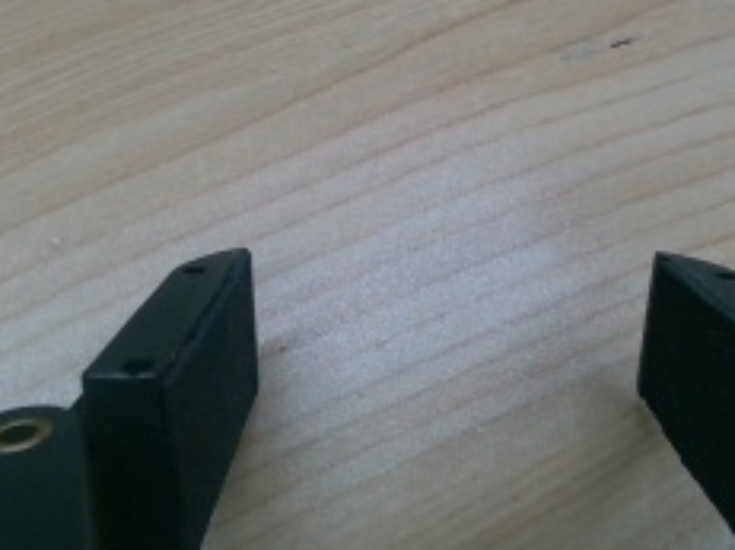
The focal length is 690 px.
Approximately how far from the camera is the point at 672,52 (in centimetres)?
14.3

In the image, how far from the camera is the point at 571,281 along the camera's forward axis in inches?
4.63

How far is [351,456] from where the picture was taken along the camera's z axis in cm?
10.3

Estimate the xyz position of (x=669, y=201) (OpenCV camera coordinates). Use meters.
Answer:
(0.056, -0.014, 0.126)

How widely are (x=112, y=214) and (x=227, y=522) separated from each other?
0.186ft

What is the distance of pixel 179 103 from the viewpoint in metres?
0.133

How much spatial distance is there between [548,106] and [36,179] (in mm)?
97

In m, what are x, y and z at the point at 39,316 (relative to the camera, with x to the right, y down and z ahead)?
(-0.053, 0.007, 0.112)

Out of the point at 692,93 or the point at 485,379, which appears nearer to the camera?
the point at 485,379

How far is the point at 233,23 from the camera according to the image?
143 mm

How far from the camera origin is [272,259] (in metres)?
0.118

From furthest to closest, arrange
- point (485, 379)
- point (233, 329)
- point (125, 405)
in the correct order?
point (485, 379), point (233, 329), point (125, 405)

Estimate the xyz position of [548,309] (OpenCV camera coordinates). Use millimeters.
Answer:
(30, 6, 115)

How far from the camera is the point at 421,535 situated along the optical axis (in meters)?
0.098

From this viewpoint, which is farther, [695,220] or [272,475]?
[695,220]

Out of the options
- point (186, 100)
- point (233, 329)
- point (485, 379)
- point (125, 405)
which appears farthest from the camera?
point (186, 100)

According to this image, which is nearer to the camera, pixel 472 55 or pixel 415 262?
pixel 415 262

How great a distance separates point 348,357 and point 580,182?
0.180 ft

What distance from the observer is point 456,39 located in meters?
0.143

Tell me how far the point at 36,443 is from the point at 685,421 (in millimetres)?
72

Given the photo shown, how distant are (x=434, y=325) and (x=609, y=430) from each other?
32 millimetres

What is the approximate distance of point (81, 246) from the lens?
0.118 m

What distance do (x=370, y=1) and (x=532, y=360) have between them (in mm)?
85
